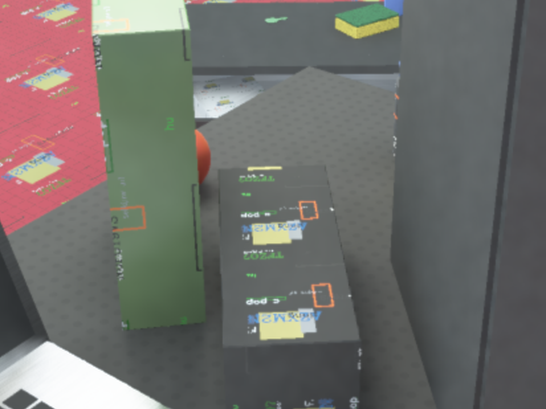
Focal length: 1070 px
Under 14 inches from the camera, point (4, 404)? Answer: No
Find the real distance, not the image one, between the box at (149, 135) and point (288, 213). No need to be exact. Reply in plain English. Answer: distance from the box at (149, 135) to point (288, 213) is roughly 5 inches
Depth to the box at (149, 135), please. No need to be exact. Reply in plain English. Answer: From the viewpoint of this photo, the box at (149, 135) is 27 inches away.
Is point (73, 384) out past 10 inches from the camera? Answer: Yes
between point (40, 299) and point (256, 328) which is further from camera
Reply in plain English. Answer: Of point (40, 299) and point (256, 328), the one sitting further away is point (40, 299).
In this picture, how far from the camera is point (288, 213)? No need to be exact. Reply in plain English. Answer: Point (288, 213) appears at a camera distance of 30 inches.
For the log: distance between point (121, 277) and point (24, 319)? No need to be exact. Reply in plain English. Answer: The actual distance between point (121, 277) and point (24, 319) is close to 3 inches.
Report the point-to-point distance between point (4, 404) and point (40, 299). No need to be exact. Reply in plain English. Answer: A straight line from point (4, 404) to point (40, 299) would be 5 inches long.
